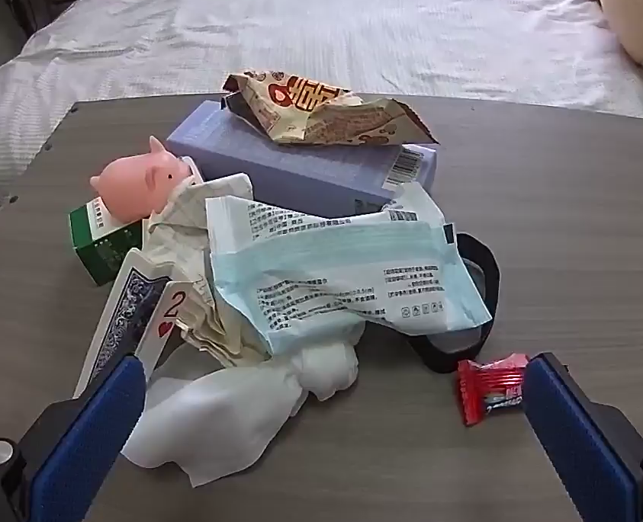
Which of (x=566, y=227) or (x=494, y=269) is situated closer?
(x=494, y=269)

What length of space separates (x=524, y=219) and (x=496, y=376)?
10.5cm

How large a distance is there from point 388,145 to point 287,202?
63 mm

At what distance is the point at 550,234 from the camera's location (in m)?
0.238

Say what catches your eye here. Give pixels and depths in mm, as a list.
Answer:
- grey wood-grain table [641, 248]: 225 mm
- pale blue printed packet [335, 279]: 171 mm
- red candy wrapper [492, 389]: 179 mm
- crumpled white tissue [213, 424]: 161 mm
- lilac box [290, 172]: 236 mm
- torn snack wrapper [328, 111]: 225 mm

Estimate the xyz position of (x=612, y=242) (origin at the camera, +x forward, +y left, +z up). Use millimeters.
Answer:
(230, -165, 8)

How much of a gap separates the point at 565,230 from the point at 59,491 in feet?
0.846

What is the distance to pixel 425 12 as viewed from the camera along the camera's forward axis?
1.994 ft

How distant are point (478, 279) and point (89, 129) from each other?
0.306 meters

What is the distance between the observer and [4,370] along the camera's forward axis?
8.21 inches

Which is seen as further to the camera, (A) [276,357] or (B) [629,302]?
(B) [629,302]

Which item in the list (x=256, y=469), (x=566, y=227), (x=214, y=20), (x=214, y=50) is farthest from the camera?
(x=214, y=20)

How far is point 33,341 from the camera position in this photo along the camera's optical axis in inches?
8.66

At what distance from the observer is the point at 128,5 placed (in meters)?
0.718

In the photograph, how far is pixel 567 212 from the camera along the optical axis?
9.68 inches

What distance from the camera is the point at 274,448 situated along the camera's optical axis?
7.23 inches

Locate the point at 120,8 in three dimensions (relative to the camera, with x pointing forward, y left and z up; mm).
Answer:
(720, 380, 461)

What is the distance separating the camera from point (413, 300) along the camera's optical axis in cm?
17.7
